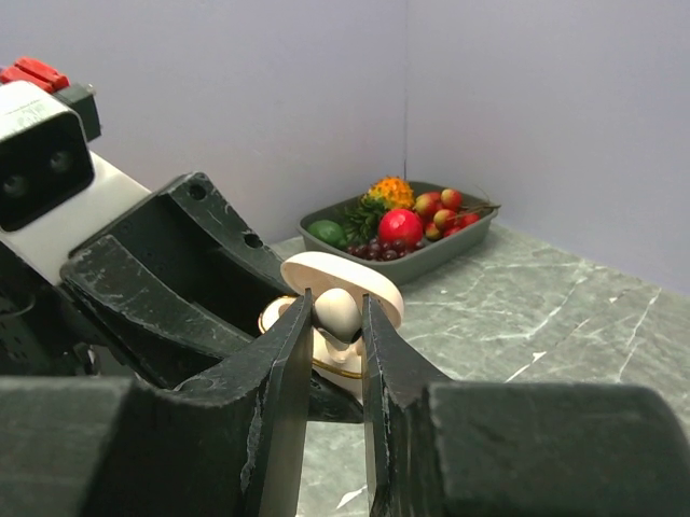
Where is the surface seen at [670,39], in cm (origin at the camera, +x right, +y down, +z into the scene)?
(41.5, -28.5, 55.0)

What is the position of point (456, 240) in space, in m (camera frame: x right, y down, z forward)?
(0.176, -0.026, 0.720)

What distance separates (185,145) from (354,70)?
1.202ft

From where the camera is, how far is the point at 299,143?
2.731ft

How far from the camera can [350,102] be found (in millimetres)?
871

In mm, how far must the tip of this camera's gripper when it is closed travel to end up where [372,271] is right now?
21

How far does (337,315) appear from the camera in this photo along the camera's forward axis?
0.130 metres

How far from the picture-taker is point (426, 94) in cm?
90.6

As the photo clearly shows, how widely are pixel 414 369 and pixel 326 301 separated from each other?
0.168ft

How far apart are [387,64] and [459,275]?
484 mm

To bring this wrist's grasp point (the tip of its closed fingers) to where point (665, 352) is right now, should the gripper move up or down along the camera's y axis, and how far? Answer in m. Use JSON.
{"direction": "down", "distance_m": 0.105}

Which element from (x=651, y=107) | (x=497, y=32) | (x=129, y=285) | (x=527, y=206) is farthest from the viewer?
(x=527, y=206)

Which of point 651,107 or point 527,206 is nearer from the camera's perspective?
point 651,107

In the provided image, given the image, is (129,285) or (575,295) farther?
(575,295)

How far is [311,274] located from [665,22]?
64.9cm

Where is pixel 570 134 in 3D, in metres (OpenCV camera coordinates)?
(0.360, -0.202, 0.695)

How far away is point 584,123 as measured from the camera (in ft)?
2.204

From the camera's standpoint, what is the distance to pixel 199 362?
165 mm

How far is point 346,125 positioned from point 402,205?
0.219 m

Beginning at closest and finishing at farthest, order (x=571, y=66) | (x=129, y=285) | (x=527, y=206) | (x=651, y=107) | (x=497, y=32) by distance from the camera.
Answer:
1. (x=129, y=285)
2. (x=651, y=107)
3. (x=571, y=66)
4. (x=497, y=32)
5. (x=527, y=206)

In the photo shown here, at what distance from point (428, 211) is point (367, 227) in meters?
0.125

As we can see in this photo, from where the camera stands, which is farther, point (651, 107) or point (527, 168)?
point (527, 168)

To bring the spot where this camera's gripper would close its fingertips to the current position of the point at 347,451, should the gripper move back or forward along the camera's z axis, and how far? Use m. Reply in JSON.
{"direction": "back", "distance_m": 0.096}

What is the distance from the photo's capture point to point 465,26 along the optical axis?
0.778 m

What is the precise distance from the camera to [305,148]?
0.845 meters

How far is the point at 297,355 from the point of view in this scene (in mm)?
92

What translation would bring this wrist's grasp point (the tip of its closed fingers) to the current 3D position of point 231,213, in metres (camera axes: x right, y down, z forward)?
(-0.051, -0.038, 0.046)
